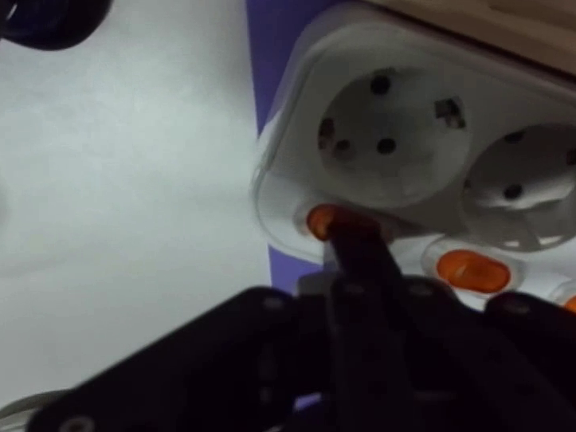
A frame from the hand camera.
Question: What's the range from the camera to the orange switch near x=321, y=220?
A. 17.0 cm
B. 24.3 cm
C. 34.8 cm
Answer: A

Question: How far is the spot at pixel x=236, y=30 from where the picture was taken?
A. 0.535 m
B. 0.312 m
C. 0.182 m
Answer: C

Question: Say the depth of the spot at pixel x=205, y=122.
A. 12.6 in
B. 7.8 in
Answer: B

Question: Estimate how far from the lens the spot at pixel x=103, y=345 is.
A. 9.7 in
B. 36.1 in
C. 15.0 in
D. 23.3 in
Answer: A

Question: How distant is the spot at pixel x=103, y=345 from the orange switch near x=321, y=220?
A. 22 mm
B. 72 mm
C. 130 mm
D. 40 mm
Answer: C

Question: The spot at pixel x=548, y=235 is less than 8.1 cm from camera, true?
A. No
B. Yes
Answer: A

